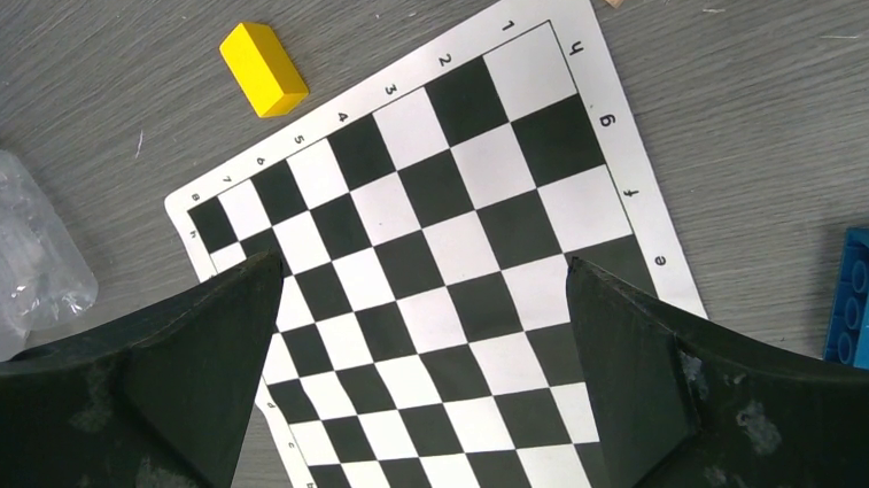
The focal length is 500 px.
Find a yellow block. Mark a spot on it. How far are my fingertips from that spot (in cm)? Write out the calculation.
Where the fingertips would meet: pixel (420, 270), depth ≈ 14.9 cm
Yellow block: pixel (254, 54), depth ≈ 28.7 cm
Forward = object depth − fingertip depth = 28.7 − 14.9 = 13.8 cm
Right of the fingertips ≈ -10.0 cm
Down from the fingertips ≈ -11.0 cm
Straight-line distance = √(forward² + right² + down²) = √(13.8² + (-10.0)² + (-11.0)²) = 20.3 cm
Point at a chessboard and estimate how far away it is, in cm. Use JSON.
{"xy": [426, 198], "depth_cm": 28.9}
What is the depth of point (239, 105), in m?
0.34
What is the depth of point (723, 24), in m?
0.21
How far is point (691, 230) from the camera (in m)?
0.23
